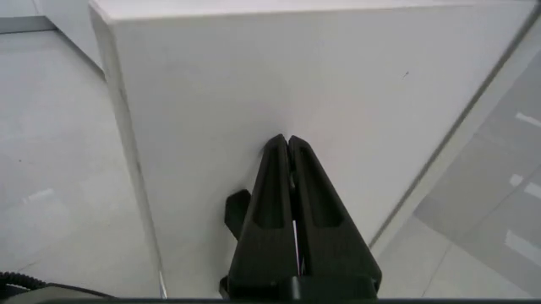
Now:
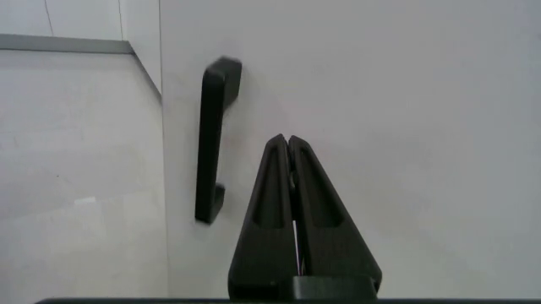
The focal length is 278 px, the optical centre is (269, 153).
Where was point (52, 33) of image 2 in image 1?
out of view
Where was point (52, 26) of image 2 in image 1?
out of view
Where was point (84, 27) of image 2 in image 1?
out of view
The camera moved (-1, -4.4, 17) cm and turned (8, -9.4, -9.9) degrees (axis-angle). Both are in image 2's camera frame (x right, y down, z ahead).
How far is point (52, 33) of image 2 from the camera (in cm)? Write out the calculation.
In image 1: out of view, so can't triangulate
Depth by eye ≈ 122.8 cm
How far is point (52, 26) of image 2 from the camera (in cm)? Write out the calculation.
In image 1: out of view, so can't triangulate
Depth by eye ≈ 121.3 cm
